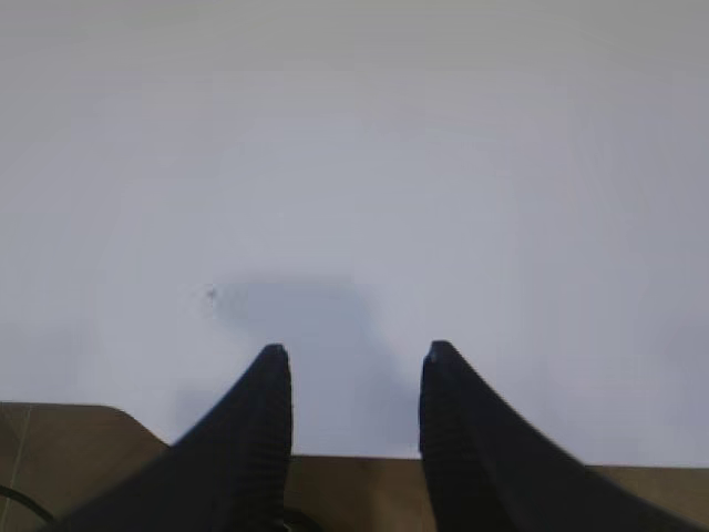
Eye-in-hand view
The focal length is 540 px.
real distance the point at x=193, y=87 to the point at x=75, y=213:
0.130 meters
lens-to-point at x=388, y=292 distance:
0.352 meters
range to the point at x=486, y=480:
0.070 meters
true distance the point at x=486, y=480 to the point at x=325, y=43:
0.418 meters
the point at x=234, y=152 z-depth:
0.402 meters
